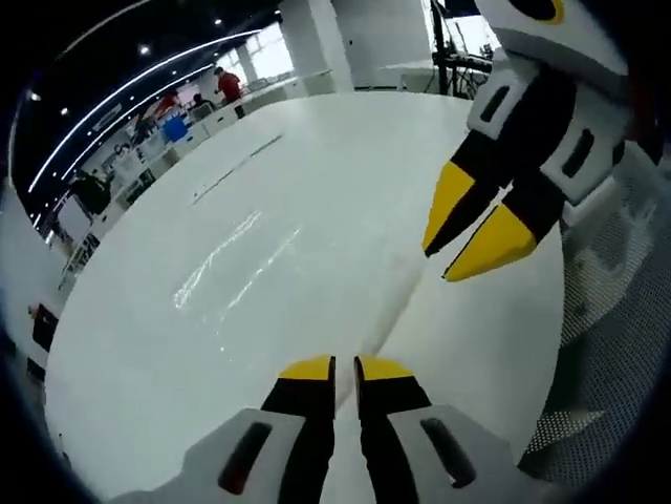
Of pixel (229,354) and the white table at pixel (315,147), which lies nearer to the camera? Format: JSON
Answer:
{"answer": "pixel (229,354)"}
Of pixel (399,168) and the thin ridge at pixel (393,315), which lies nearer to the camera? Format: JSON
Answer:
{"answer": "thin ridge at pixel (393,315)"}
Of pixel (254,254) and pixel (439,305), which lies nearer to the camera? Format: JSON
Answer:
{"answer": "pixel (439,305)"}
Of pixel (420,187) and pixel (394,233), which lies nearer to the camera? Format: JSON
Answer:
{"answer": "pixel (394,233)"}
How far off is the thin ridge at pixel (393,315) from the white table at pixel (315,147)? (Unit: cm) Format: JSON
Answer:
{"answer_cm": 35.8}
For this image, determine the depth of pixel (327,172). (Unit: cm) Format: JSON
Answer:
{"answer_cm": 32.4}
